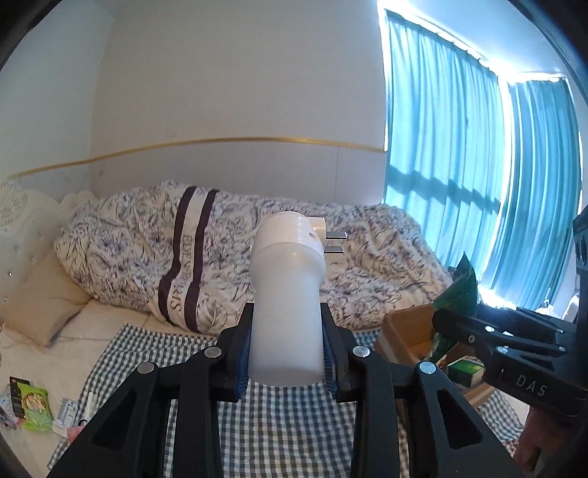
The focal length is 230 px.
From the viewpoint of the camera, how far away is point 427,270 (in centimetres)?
67.8

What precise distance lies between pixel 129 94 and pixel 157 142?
1.583 feet

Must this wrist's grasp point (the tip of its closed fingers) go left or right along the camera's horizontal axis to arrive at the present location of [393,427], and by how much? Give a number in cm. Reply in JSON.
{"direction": "right", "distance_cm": 3.0}

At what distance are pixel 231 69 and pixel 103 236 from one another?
114.8cm

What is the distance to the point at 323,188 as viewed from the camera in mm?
1307

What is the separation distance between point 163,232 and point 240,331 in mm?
840

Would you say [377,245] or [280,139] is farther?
[280,139]

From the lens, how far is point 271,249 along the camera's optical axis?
11.3cm

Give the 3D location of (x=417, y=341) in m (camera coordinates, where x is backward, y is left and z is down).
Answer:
(-0.528, -0.376, 0.251)

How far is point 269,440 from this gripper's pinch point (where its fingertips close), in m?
0.377

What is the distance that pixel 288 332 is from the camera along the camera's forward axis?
8.4 cm

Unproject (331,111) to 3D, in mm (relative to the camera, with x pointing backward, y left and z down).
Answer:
(-1135, -274, -832)

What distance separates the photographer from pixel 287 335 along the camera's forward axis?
0.083m

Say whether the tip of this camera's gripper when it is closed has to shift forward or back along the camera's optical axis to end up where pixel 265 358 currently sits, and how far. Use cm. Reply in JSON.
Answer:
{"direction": "back", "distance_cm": 5.2}

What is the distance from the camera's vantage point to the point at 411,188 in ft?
4.636

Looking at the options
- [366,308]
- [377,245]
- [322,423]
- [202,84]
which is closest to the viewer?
[322,423]

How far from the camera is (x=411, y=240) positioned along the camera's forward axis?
2.765 feet

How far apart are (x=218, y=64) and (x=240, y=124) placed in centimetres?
45.8

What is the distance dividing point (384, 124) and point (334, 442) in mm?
1551

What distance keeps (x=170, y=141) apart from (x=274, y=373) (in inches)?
57.21

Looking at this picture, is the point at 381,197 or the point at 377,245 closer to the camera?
the point at 377,245

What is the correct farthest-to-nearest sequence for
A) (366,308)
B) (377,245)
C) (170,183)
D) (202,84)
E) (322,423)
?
(202,84) → (170,183) → (377,245) → (366,308) → (322,423)

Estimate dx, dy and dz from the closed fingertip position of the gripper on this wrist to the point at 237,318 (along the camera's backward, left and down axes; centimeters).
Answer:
(-45.2, 12.7, 14.4)

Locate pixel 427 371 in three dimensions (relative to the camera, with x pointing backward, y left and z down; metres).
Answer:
(-0.061, -0.051, 0.043)

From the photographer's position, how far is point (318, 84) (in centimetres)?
106.5

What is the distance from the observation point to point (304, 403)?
0.410m
